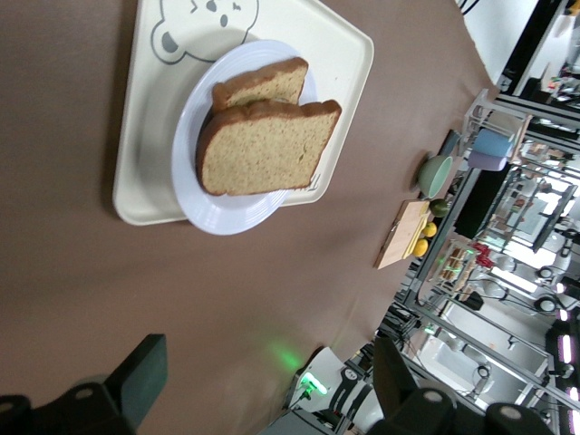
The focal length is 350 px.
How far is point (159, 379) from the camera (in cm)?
14.3
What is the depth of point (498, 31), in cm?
102.9
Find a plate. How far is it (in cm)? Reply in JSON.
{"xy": [224, 215], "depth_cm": 41.6}
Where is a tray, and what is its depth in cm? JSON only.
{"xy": [182, 35], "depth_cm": 30.9}
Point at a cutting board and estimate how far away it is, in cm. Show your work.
Pixel: (411, 219)
Edge pixels: (389, 264), (421, 200)
Apparent size = sqrt((421 - 389)^2 + (264 - 200)^2) = 72 px
True size: about 23.9 cm
Distance from the camera = focal length * true size / apparent size = 350 * 23.9 / 72 = 116.2 cm
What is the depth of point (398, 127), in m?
0.77
